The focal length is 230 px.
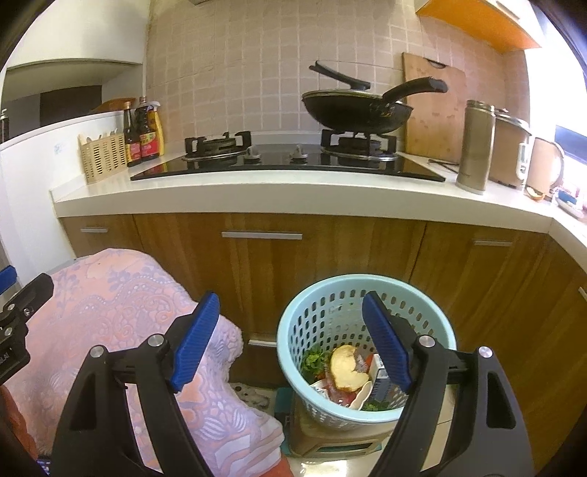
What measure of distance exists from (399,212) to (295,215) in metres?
0.168

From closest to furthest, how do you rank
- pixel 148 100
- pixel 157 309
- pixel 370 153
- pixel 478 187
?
1. pixel 157 309
2. pixel 478 187
3. pixel 370 153
4. pixel 148 100

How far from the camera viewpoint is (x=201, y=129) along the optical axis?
0.825 m

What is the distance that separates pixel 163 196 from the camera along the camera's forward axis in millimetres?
351

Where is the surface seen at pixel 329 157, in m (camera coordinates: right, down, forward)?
(0.081, -0.181, 0.478)

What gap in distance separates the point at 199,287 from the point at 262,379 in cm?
44.3

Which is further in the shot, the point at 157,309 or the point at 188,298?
the point at 188,298

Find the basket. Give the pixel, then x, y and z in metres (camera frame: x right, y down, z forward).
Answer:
[290, 330], at (-0.004, 0.133, 0.307)

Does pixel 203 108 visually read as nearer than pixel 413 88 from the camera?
No

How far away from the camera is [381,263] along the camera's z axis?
15.81 inches

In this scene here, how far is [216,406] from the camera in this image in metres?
0.159

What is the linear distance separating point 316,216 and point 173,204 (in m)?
0.251

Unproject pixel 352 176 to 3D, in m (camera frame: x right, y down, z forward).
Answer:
(0.100, -0.105, 0.362)

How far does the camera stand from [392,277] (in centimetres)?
41.6

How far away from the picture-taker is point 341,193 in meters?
0.323

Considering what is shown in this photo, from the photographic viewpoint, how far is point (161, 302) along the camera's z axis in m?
0.252

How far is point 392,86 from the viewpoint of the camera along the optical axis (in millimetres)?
670

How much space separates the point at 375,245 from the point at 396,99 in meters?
0.296
